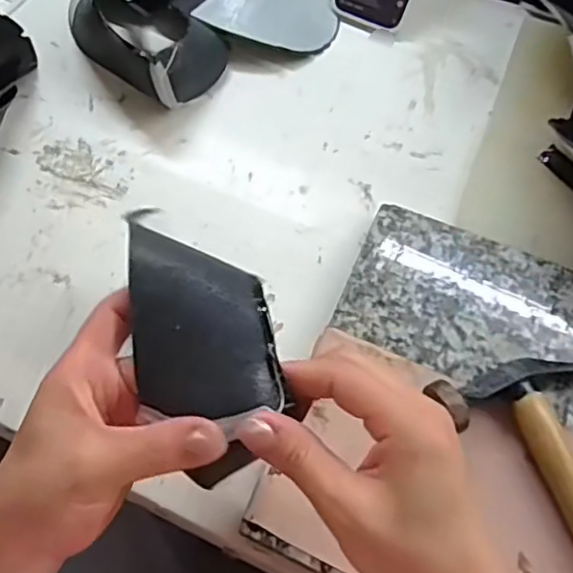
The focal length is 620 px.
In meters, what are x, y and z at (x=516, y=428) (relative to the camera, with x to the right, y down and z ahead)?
(0.154, 0.095, 0.436)

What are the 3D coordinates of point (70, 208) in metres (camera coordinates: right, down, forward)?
(-0.190, -0.069, 0.538)

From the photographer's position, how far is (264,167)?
56.7 centimetres

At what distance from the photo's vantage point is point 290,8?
0.63 m

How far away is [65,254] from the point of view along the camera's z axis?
516 millimetres

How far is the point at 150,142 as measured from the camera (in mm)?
569

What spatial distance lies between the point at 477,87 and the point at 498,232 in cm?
17.4

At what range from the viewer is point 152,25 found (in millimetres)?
636

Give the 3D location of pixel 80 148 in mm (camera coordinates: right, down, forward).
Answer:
(-192, -128, 564)

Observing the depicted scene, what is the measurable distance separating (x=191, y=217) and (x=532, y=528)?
341 millimetres

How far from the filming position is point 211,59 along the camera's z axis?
58.2 cm

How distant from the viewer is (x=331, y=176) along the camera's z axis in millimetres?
562

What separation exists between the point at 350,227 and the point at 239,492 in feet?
0.77

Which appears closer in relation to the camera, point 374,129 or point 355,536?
point 355,536

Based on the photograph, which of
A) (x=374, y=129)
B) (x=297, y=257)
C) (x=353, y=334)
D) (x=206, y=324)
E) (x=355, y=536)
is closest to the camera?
(x=355, y=536)

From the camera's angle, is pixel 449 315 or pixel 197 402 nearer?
pixel 197 402

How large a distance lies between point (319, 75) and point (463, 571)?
1.593 ft

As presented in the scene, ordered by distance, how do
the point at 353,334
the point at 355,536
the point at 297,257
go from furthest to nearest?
the point at 297,257 > the point at 353,334 > the point at 355,536

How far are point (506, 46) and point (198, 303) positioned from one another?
0.50 meters

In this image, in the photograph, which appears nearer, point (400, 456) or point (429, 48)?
point (400, 456)

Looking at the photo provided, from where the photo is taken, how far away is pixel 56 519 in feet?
0.87

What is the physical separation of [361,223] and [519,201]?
0.13 m

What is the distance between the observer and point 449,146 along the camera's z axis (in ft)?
1.90
